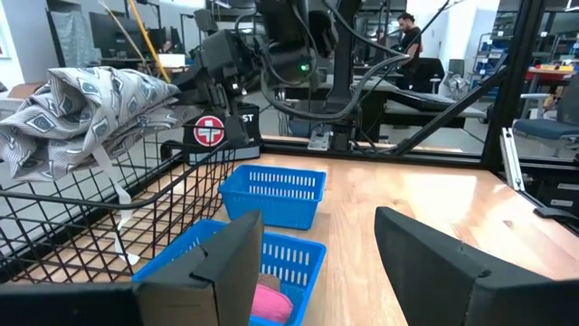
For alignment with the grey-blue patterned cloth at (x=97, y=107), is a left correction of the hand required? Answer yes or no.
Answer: Yes.
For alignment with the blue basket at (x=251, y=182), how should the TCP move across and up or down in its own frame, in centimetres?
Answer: Move the gripper 8.2 cm to the left and 14.7 cm down.
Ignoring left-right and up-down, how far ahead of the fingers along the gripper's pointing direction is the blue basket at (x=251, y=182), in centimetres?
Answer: The blue basket at (x=251, y=182): 37.7 cm.
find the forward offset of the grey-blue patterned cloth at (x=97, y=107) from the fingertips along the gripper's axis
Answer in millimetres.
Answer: 185 mm more.
